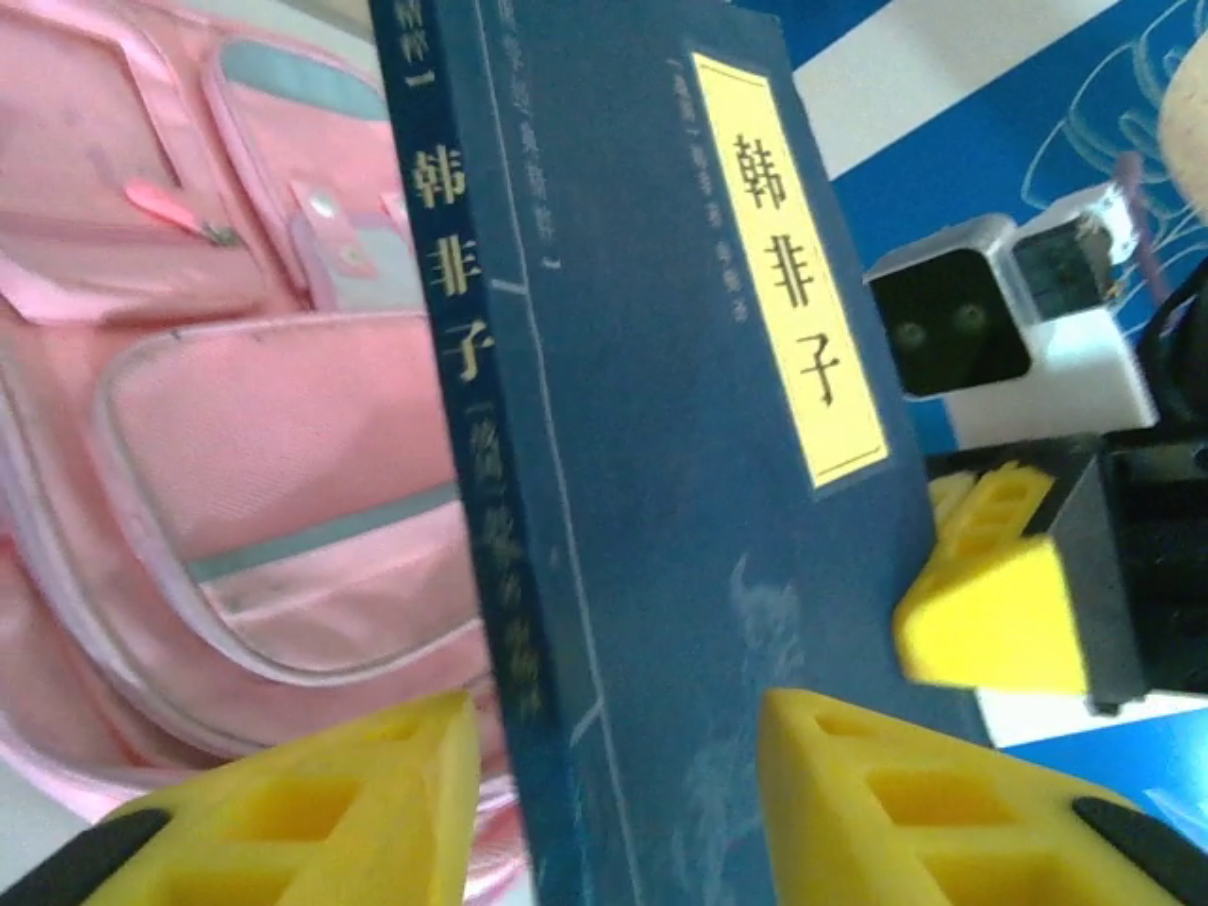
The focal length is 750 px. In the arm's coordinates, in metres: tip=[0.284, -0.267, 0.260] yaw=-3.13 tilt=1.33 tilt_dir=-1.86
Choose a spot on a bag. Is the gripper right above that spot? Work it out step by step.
Bag: pixel (227, 472)
Where the gripper would land: (602, 733)
Offset right in the picture ≈ -0.008 m
Offset up in the picture ≈ 0.135 m
Picture right, in the arm's axes = (cos(yaw), sin(yaw)) = (cos(-3.13), sin(-3.13)) = (-1.000, -0.012)
Picture up, in the arm's axes = (-sin(yaw), cos(yaw)) = (0.012, -1.000)
Move = offset right × picture right + offset up × picture up = -0.008 × (-1.000, -0.012) + 0.135 × (0.012, -1.000) = (0.010, -0.135) m
New position = tip + move = (0.284, -0.267) + (0.010, -0.135) = (0.294, -0.402) m
Distance to move = √(0.010² + (-0.135)²) = 0.135 m
Lined up (within 0.02 m)? 0.135 ≥ 0.02, so no
